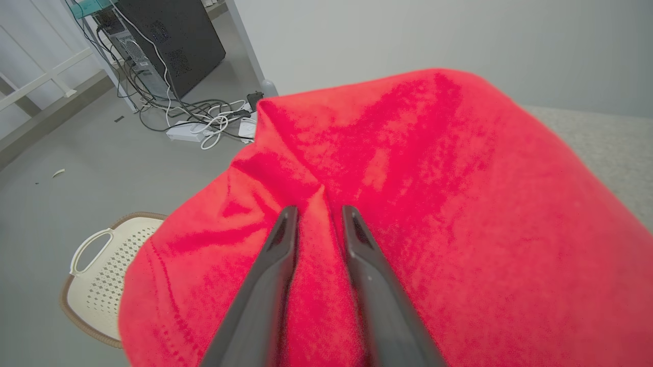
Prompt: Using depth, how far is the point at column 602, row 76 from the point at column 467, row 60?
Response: About 8.0 in

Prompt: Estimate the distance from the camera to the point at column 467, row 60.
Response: About 16.3 in

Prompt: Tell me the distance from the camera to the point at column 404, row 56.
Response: About 18.0 in

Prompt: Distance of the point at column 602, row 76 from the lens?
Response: About 14.2 in

